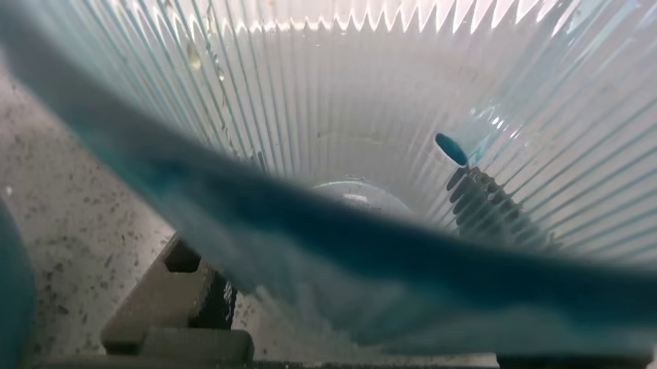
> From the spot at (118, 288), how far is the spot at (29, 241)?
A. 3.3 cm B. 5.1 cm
B. 5.1 cm
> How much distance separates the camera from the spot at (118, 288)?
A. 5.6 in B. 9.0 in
A. 5.6 in
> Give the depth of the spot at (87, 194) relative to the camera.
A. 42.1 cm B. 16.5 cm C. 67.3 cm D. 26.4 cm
B. 16.5 cm
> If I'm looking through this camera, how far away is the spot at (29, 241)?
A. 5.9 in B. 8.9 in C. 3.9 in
A. 5.9 in
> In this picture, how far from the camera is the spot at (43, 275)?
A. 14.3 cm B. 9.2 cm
A. 14.3 cm
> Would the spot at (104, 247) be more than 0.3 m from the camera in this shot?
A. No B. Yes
A. No
